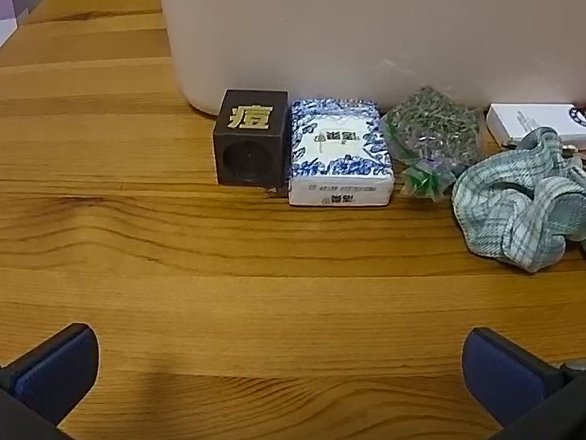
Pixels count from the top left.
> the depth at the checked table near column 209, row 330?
I can't find the checked table in this picture.
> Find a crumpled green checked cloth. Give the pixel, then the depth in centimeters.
column 543, row 207, 20.9 centimetres
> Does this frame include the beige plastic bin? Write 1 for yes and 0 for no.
1
